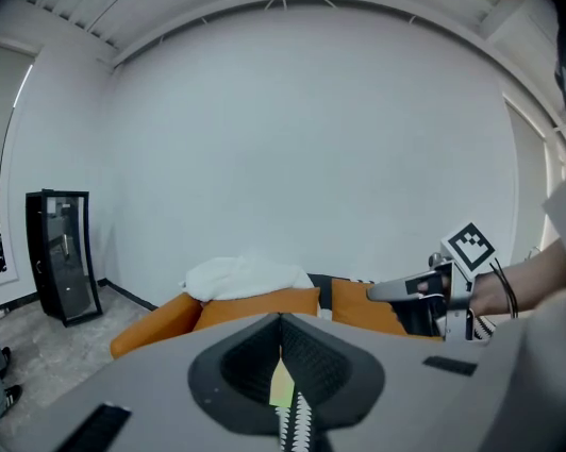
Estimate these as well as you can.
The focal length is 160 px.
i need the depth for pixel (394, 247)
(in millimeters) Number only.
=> 764
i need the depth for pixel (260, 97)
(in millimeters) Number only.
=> 799
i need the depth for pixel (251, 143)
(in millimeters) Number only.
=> 826
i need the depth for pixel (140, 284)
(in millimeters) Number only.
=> 1044
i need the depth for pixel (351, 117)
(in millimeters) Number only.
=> 735
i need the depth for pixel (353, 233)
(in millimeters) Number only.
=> 785
